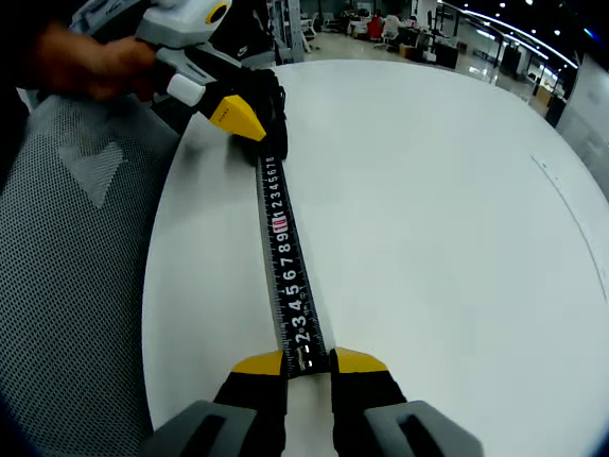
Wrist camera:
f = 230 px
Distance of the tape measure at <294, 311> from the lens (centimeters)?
The tape measure at <294, 311> sits about 12.7 centimeters away.
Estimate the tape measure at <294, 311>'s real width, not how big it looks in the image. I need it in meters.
I'd say 0.024 meters.
